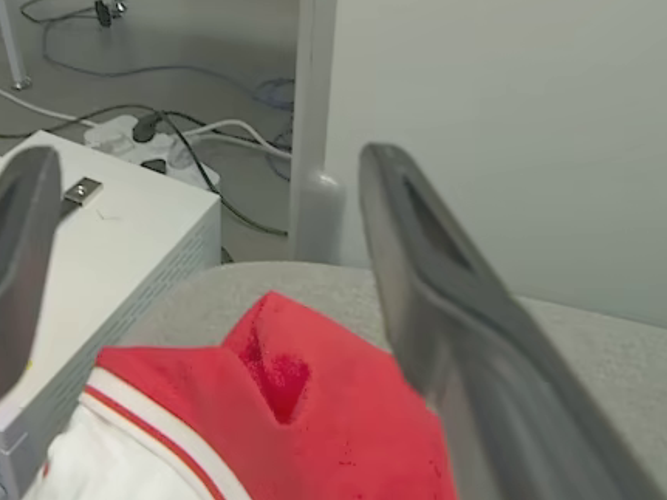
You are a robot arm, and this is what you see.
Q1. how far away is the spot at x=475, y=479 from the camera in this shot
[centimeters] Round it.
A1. Roughly 8 cm.

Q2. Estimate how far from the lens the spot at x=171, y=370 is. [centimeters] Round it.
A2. Roughly 31 cm.

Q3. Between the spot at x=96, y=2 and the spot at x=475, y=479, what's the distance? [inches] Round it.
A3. Roughly 59 in.

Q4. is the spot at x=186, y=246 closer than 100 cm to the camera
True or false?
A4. True.

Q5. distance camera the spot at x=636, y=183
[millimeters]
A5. Roughly 617 mm.

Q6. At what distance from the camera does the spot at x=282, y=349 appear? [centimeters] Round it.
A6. Roughly 31 cm.

